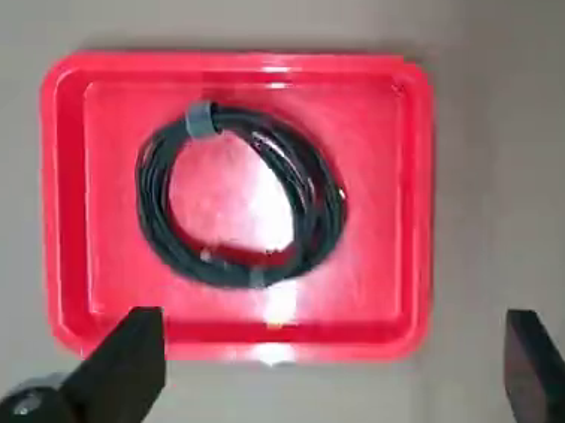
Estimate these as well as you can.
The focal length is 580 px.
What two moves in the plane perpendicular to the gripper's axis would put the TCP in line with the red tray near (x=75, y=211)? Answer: 26.3cm left / 6.9cm down.
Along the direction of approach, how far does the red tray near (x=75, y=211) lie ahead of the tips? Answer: 35.3cm.
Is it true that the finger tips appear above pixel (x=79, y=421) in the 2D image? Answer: Yes.
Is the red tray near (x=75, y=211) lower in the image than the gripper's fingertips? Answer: No.
